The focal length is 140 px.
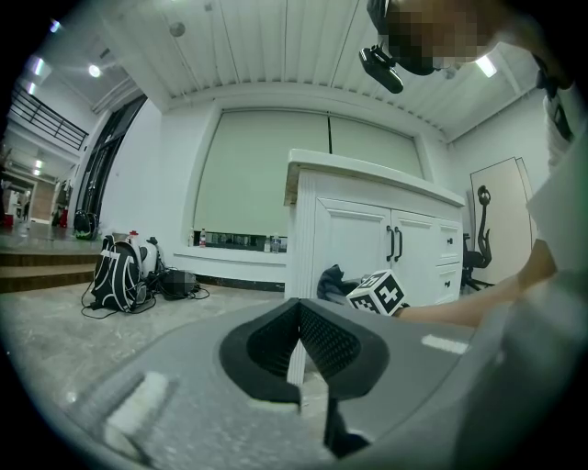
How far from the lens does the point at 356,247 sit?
404 mm

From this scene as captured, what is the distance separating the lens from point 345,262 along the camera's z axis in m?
0.39

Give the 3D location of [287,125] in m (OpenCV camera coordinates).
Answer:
(-0.122, -1.516, 1.684)

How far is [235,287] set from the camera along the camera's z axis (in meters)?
1.27

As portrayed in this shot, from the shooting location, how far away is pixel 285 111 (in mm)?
1713

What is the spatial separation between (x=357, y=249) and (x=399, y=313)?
0.23 meters

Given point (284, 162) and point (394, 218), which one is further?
point (284, 162)

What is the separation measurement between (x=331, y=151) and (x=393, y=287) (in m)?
1.90

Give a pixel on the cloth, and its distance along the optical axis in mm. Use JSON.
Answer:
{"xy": [331, 280], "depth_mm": 349}

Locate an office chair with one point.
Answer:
(482, 246)

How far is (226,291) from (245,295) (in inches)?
7.87

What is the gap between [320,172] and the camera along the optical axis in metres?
0.40

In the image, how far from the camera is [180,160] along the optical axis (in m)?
1.35

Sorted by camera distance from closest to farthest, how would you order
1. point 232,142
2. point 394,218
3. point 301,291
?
point 301,291, point 394,218, point 232,142

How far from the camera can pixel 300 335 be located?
0.10m

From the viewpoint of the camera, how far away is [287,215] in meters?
1.56

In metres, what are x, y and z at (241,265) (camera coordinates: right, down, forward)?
(-0.540, 0.338, 1.302)

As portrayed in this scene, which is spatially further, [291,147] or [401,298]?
[291,147]

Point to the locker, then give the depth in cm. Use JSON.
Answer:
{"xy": [354, 242], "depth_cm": 40.4}

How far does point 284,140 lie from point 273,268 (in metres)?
1.61
